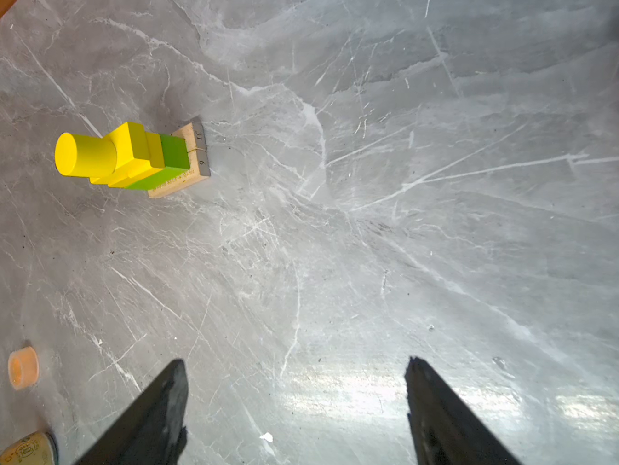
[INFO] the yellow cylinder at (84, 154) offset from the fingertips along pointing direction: 16.0 cm
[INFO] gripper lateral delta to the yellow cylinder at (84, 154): Left 15.6 cm
